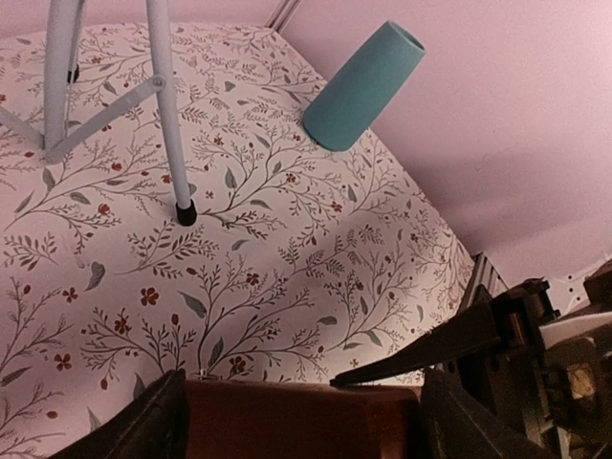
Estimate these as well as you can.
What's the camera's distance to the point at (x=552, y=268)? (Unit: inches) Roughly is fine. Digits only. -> 22
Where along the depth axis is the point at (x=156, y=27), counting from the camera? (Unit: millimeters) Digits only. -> 152
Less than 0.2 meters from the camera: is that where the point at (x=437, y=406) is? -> yes
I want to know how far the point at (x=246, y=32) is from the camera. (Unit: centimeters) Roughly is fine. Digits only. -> 60
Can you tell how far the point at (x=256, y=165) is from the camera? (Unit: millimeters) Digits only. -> 406
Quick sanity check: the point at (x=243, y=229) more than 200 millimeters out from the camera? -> yes
